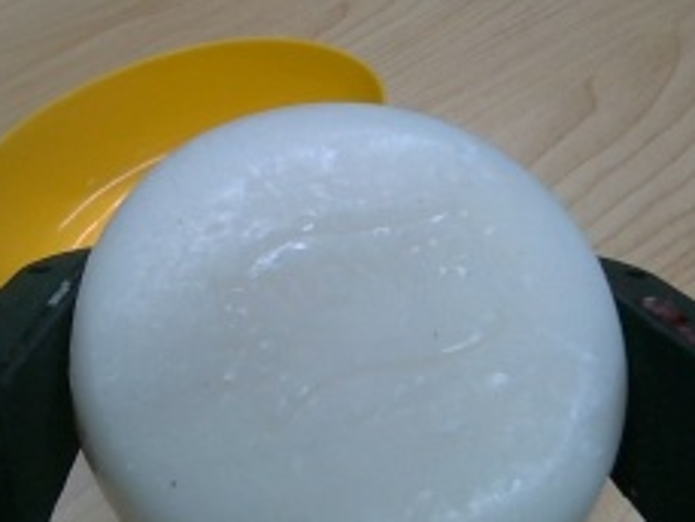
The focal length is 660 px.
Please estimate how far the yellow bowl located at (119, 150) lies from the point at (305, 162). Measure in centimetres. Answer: 13.5 cm
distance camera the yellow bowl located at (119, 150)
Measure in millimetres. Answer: 196 mm
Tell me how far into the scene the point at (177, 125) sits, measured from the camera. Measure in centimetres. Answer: 20.2 cm
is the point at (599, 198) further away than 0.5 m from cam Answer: No
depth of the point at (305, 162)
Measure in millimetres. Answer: 81 mm
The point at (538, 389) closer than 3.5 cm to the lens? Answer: No
